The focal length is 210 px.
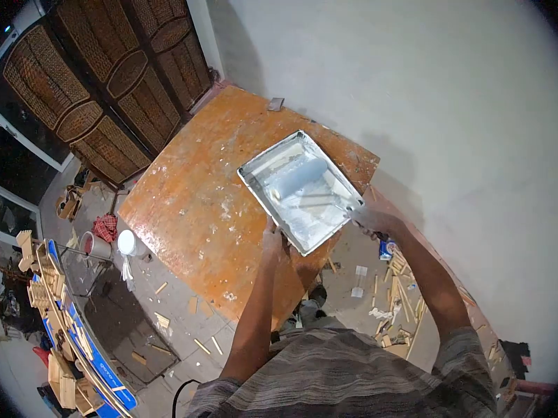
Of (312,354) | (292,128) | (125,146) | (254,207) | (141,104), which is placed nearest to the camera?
(312,354)

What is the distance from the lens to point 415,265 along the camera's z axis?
0.38 metres

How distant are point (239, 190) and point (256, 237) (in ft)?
0.59

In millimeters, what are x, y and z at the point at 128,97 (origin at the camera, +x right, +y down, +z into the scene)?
(-1033, -765, 1046)

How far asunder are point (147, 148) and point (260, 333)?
5.661ft

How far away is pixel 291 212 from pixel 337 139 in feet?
1.22

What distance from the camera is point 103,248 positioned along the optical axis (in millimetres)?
1416

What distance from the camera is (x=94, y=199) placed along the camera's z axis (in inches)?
65.81

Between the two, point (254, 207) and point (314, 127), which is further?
point (314, 127)

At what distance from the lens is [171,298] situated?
54.49 inches

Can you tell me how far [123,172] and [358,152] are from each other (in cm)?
184.1

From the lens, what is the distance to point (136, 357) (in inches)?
44.02

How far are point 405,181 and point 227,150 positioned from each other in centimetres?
115.9

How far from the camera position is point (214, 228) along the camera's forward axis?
0.71 m

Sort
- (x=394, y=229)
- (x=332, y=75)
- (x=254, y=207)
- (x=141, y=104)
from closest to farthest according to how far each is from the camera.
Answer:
(x=394, y=229)
(x=254, y=207)
(x=332, y=75)
(x=141, y=104)

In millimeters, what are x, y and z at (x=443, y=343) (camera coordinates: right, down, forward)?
(286, 234, 231)

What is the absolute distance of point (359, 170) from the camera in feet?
2.54

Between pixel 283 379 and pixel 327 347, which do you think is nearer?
pixel 283 379

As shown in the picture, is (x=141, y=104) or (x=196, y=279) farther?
(x=141, y=104)

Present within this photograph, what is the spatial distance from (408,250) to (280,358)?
0.34 metres

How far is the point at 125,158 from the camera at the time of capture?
1.41 meters

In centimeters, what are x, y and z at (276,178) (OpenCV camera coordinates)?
(-1.0, -10.8, 75.4)

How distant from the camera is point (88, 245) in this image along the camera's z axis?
1.24 metres
